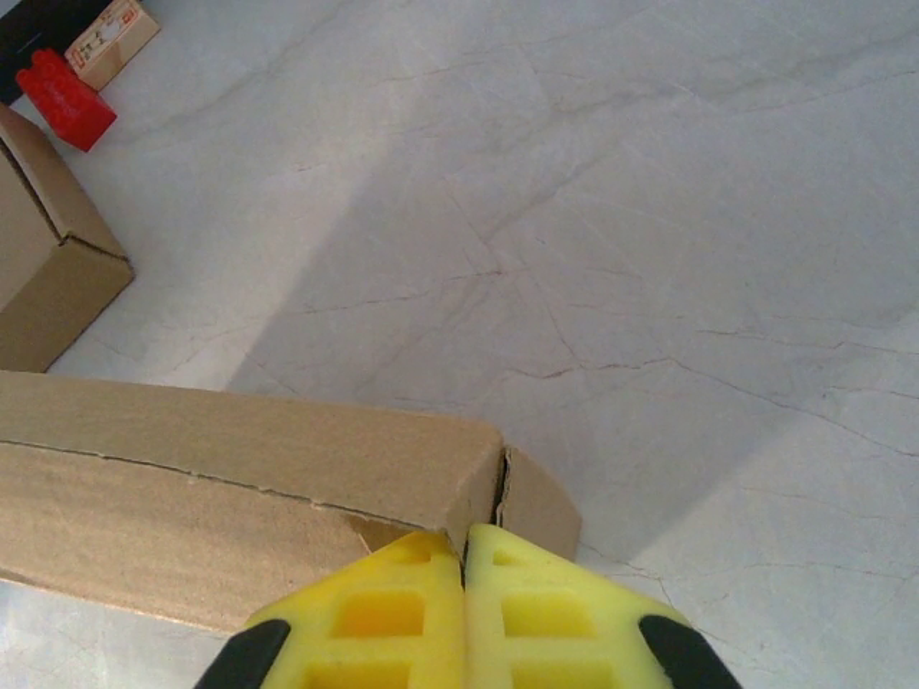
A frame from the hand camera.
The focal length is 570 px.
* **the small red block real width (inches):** 1.3
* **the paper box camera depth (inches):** 3.6
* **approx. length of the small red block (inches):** 2.4
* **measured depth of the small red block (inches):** 13.6
